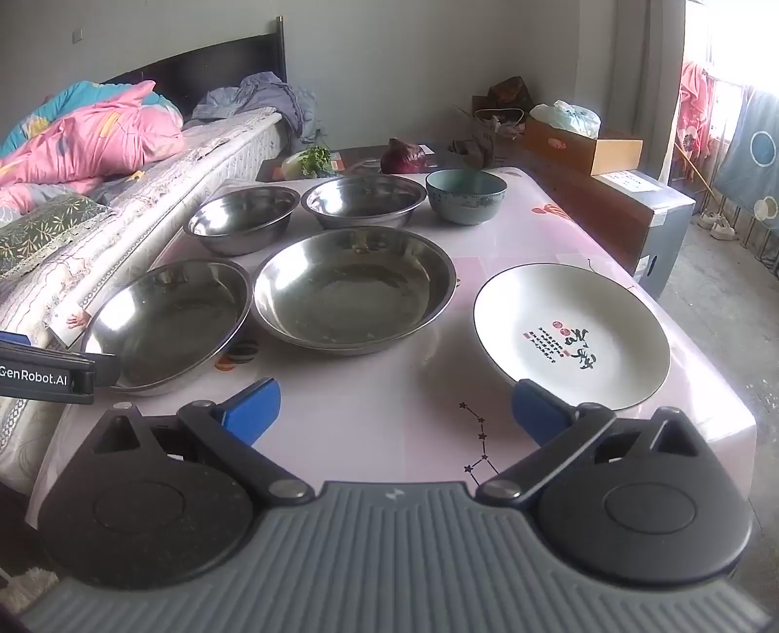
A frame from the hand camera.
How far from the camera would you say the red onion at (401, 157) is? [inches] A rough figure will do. around 29 inches
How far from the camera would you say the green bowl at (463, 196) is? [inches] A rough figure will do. around 18 inches
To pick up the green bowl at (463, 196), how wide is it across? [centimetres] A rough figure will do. around 10 centimetres
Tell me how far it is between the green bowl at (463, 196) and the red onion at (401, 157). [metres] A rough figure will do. around 0.36 metres
